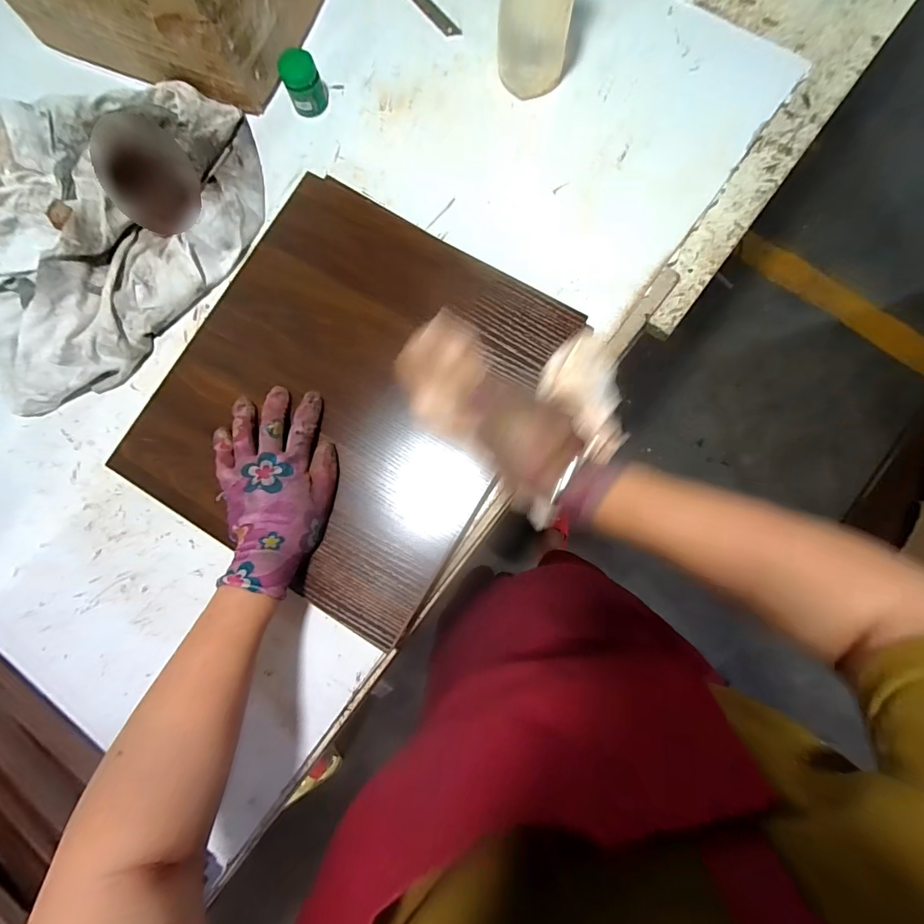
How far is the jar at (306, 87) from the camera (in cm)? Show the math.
Endpoints: (286, 49), (319, 115)
True span ≈ 8.3 cm
Span in the image = √((319 − 286)² + (115 − 49)²) = 74 px
Focal length ≈ 430 px
Distance = focal length × true span / span in the image = 430 × 8.3 / 74 = 48.2 cm
